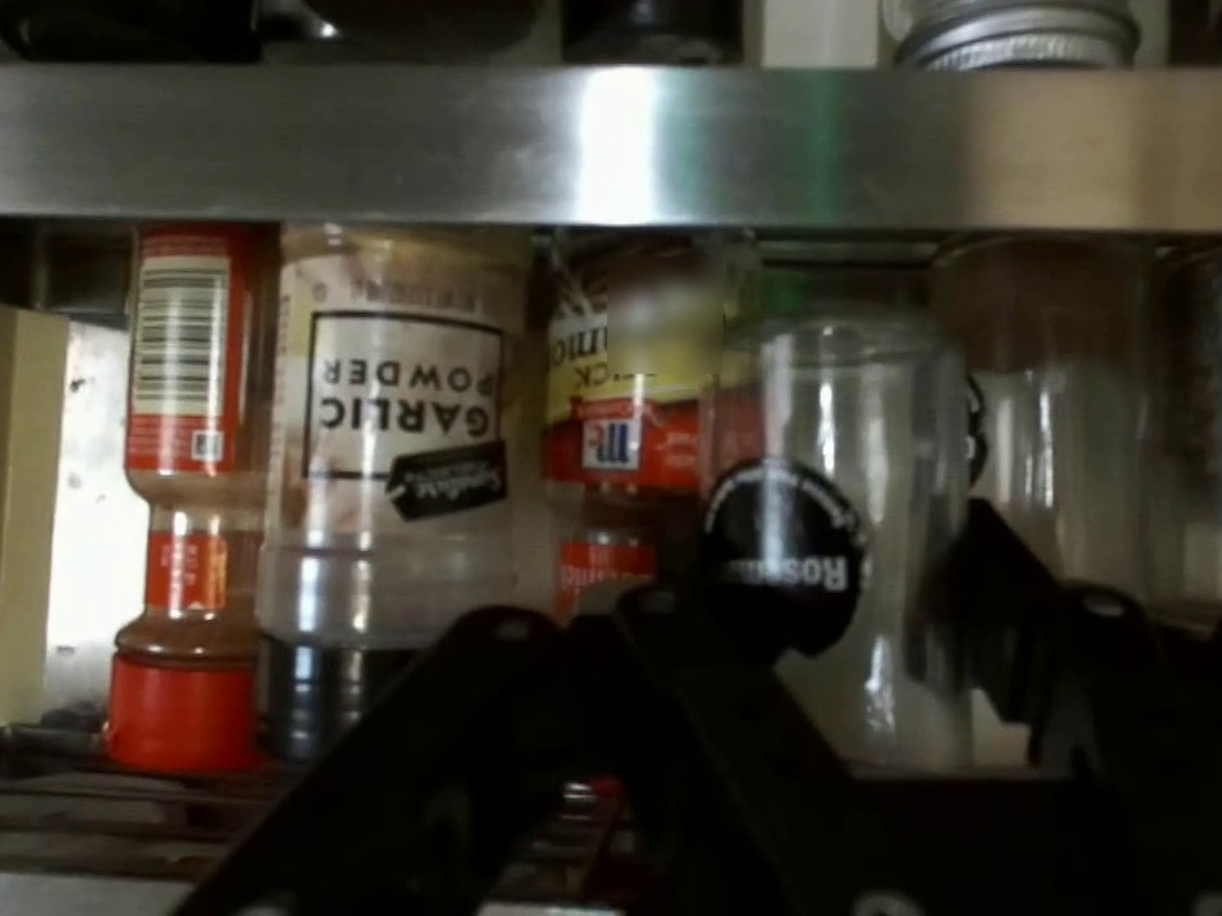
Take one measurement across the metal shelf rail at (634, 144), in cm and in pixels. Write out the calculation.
Actual size ≈ 2.4 cm
Edges: (633, 226), (635, 67)
Size in the image = sqrt((635 - 633)^2 + (226 - 67)^2) = 159 px
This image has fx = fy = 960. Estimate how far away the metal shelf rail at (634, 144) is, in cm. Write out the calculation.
Depth = focal length * actual size / size in the image = 960 * 2.4 / 159 = 14.5 cm
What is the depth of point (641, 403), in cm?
17.9
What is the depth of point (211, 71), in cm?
15.0
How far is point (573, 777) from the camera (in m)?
0.120
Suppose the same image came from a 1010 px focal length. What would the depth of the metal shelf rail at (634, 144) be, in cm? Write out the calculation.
Depth = focal length * actual size / size in the image = 1010 * 2.4 / 159 = 15.2 cm
